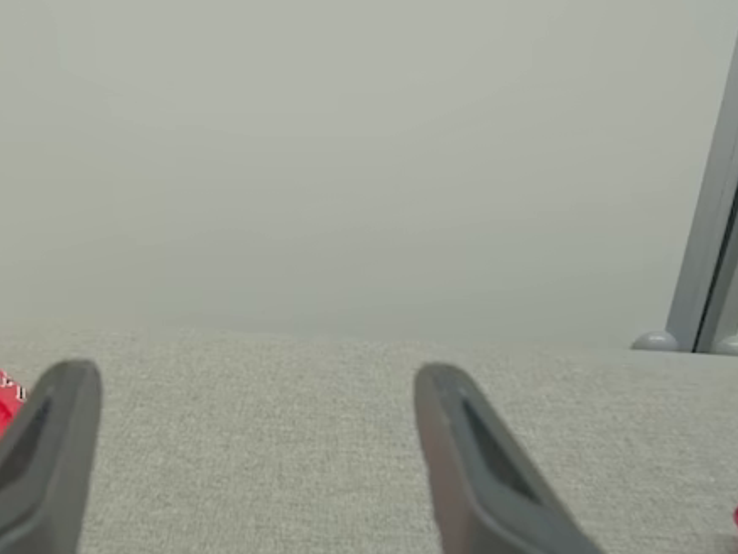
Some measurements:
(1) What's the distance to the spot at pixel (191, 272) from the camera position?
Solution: 0.778 m.
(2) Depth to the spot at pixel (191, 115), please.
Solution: 0.721 m.
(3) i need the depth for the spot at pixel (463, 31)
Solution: 0.690 m.
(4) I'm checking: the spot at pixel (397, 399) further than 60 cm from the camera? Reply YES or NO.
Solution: NO.
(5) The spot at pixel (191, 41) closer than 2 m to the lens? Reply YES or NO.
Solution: YES.
